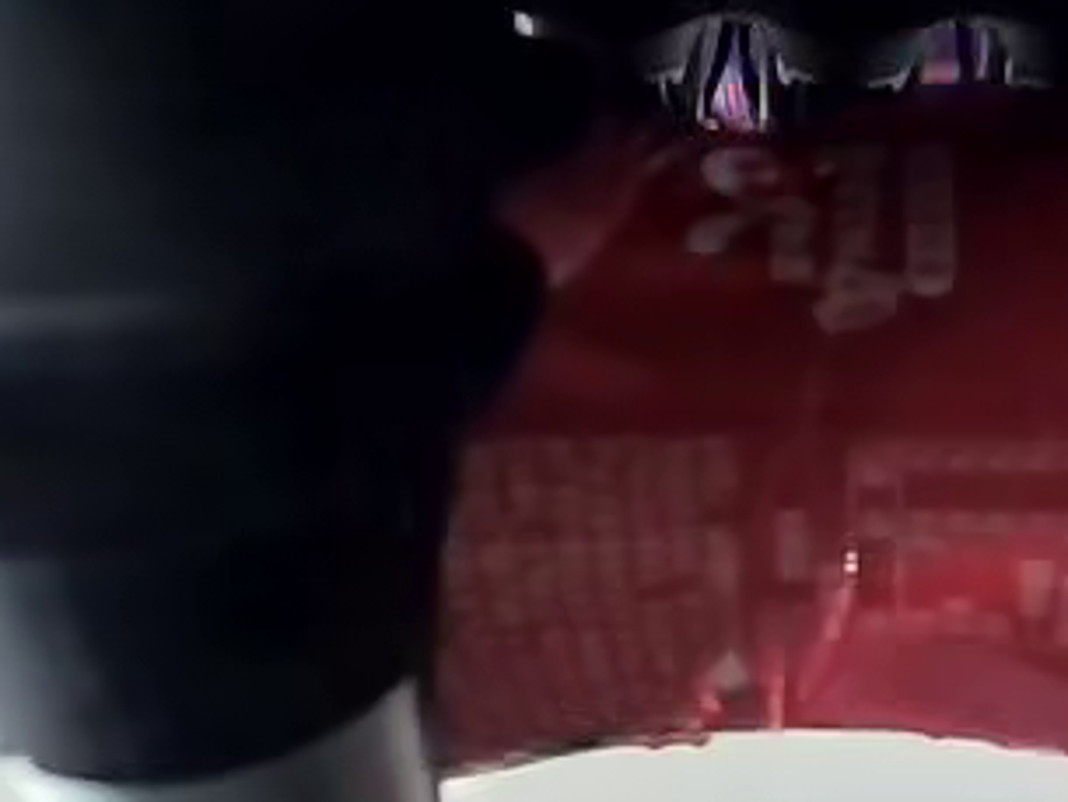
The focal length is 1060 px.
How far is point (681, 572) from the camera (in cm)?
8.3
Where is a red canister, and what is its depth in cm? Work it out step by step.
Location: (954, 478)
Edges: (902, 728), (905, 95)
Size in pixels = √((905 - 902)² + (728 - 95)²) = 633 px
Real size ≈ 5.1 cm
Distance from the camera = focal length · real size / size in pixels = 1060 · 5.1 / 633 = 8.5 cm
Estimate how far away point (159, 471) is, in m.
0.05
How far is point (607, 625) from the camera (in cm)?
8.5
